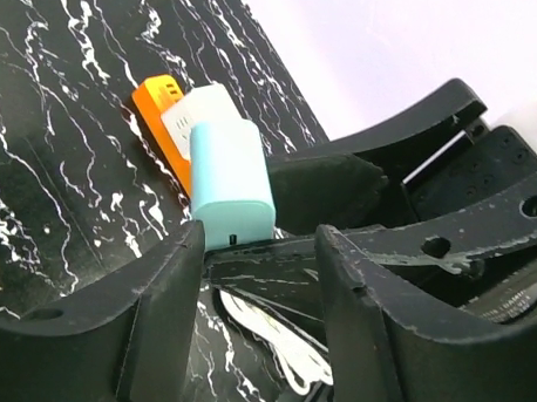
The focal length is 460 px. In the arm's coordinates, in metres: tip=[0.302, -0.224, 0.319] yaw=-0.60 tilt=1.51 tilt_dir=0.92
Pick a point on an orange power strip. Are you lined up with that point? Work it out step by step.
Orange power strip: pixel (158, 110)
Spot straight below the gripper: (236, 248)
Offset right in the picture ≈ 0.080 m (measured in the arm's xy plane; from this camera angle, the point appears left of the landing spot)
Offset up in the picture ≈ 0.303 m
Picture right, in the arm's axes = (cos(yaw), sin(yaw)) = (cos(-0.60), sin(-0.60)) = (0.825, -0.565)
Picture up, in the arm's axes = (-sin(yaw), cos(yaw)) = (0.565, 0.825)
Move = offset right × picture right + offset up × picture up = 0.080 × (0.825, -0.565) + 0.303 × (0.565, 0.825) = (0.237, 0.205) m
Goal = tip + move = (0.302, -0.224) + (0.237, 0.205) = (0.539, -0.019) m
Length of the move = √(0.237² + 0.205²) = 0.313 m
Lined up (within 0.02 m)? 0.313 ≥ 0.02, so no
